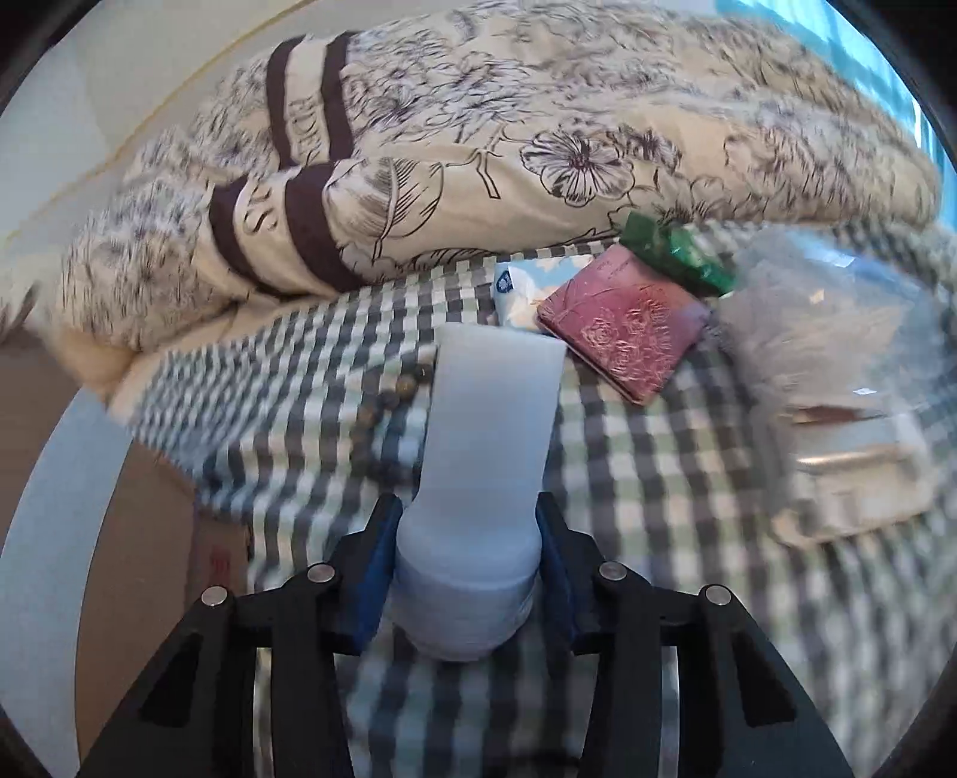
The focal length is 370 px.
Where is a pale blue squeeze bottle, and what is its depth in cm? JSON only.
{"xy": [487, 443], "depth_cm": 8.9}
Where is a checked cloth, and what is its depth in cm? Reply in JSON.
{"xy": [628, 479], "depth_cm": 12.5}
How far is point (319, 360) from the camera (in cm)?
22.1
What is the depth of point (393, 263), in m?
0.25
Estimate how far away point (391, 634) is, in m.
0.11
